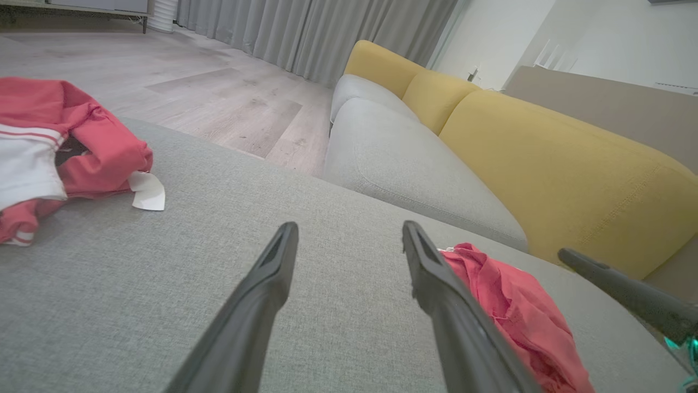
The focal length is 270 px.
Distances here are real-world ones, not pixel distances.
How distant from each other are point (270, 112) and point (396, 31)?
7.673 feet

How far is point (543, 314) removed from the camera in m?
0.230

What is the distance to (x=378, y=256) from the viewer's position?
309 mm

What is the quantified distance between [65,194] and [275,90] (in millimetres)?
2360

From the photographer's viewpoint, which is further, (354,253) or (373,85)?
(373,85)

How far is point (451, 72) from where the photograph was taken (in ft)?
8.318

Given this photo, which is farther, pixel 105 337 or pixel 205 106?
pixel 205 106

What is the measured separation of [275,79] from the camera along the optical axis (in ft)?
8.601

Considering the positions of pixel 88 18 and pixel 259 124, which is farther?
pixel 88 18

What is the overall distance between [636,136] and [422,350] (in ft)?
3.973

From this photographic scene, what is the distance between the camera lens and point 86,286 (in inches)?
6.70

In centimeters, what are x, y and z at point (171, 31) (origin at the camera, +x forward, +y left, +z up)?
(260.5, 180.5, 179.4)

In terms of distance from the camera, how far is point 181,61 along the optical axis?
1941 millimetres

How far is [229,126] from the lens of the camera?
1.349m

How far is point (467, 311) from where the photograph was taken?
67mm

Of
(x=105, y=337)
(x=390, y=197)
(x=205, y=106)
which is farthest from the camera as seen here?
(x=205, y=106)

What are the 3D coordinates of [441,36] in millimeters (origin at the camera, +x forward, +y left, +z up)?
(3189, -1117, 2098)

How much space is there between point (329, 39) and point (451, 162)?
2.999 meters

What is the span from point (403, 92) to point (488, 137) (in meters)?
1.717

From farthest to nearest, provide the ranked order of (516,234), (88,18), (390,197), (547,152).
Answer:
(88,18) > (547,152) > (516,234) > (390,197)

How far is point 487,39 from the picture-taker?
2082 millimetres

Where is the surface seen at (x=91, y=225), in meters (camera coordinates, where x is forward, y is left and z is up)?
(0.205, 0.207, -0.014)

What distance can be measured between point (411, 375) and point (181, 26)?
165.17 inches
